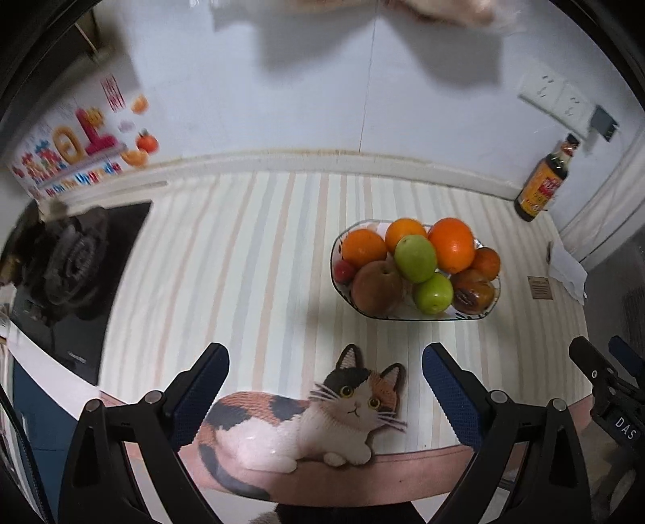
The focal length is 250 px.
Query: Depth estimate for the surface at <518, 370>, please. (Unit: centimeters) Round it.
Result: Approximately 29 centimeters.
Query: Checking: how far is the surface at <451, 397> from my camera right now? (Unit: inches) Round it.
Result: About 3 inches.
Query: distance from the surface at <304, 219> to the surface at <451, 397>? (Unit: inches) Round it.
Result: Approximately 14 inches.
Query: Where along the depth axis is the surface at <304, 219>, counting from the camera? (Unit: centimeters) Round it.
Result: It's 41 centimeters away.
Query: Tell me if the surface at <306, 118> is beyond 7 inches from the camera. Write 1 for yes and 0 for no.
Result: 1
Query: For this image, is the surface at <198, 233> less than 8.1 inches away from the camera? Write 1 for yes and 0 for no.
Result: 0
